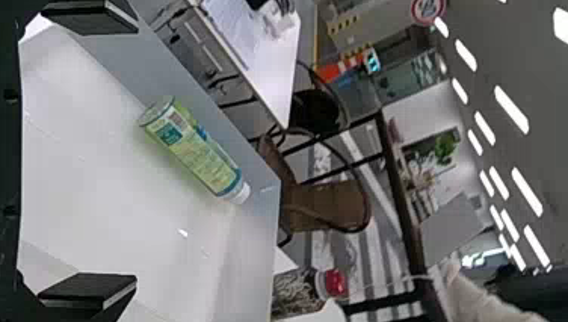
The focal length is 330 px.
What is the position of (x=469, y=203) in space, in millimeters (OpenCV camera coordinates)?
(753, 173, 1299)

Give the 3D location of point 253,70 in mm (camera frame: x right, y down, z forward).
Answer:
(-105, -309, 1112)

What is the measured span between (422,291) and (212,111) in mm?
1100

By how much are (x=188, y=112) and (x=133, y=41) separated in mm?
101

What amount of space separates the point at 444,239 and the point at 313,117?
0.905 meters

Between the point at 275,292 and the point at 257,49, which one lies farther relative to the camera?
the point at 257,49

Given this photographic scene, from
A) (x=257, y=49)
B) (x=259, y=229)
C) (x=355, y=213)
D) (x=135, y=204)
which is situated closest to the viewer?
(x=135, y=204)

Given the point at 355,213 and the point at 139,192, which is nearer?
the point at 139,192

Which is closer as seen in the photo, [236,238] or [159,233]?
[159,233]

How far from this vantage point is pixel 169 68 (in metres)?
0.403

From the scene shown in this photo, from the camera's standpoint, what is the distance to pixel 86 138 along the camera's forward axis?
0.348m

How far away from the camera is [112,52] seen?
0.388m

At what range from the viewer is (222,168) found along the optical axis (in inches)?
17.66

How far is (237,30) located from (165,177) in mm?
817

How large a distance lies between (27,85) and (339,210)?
1497 mm

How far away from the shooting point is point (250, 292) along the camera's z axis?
1.315ft

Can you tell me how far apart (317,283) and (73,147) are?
34.7 cm

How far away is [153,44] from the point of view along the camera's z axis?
385 millimetres

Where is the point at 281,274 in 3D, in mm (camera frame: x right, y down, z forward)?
(-3, 172, 499)

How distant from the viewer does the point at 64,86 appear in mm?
347

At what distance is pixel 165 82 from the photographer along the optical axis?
41.2 centimetres

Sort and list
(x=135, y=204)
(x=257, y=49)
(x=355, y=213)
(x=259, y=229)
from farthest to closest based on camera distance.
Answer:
(x=355, y=213), (x=257, y=49), (x=259, y=229), (x=135, y=204)

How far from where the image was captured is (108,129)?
37.6 centimetres
